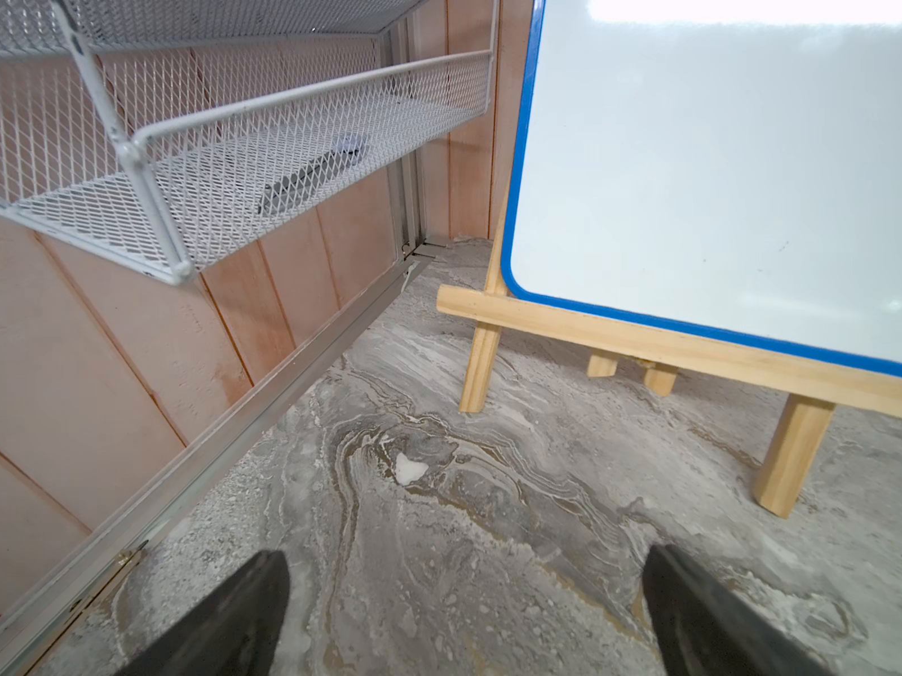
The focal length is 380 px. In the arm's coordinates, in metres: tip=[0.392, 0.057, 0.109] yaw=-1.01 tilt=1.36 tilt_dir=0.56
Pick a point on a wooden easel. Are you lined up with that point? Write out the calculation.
Wooden easel: at (819, 386)
Going straight down, the gripper lands at: (466, 674)
Gap right in the picture: about 0.151 m
Gap up in the picture: about 0.073 m
Picture right, in the arm's axes = (cos(yaw), sin(yaw)) = (cos(-1.01), sin(-1.01)) = (0.532, -0.847)
Picture up, in the arm's axes = (-sin(yaw), cos(yaw)) = (0.847, 0.532)
Move = gap right * picture right + gap up * picture up = 0.151 * (0.532, -0.847) + 0.073 * (0.847, 0.532) = (0.142, -0.089) m
New position = tip + move = (0.392, 0.057) + (0.142, -0.089) = (0.534, -0.032) m
Distance to move = sqrt(0.142^2 + (-0.089)^2) = 0.168 m
Lined up (within 0.02 m)? 0.168 >= 0.02, so no
